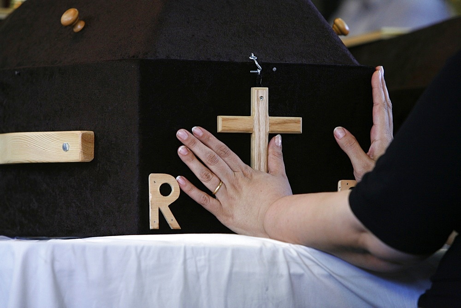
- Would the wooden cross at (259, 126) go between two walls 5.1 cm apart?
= no
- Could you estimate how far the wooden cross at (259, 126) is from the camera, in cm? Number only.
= 115.6
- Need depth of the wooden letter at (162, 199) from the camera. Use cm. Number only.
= 113.7
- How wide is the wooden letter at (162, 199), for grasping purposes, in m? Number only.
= 0.042
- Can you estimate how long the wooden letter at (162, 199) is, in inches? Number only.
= 3.2
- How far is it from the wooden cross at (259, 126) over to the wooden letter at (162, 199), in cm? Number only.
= 18.1
